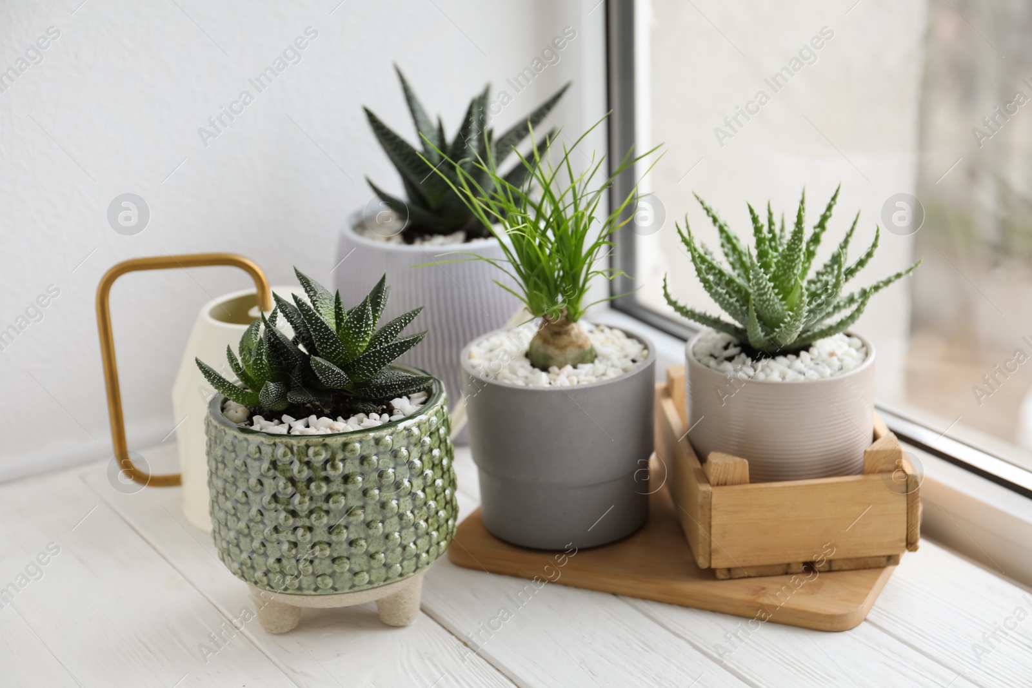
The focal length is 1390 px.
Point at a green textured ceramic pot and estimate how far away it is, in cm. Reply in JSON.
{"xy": [333, 500], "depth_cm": 65.7}
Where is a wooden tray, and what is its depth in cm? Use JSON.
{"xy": [677, 572], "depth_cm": 73.7}
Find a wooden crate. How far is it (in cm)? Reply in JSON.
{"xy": [785, 507], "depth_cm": 71.7}
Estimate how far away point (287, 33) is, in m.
0.900
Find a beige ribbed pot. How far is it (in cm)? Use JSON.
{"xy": [782, 421], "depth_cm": 72.1}
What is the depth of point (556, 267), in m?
0.726
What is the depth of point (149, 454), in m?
0.915
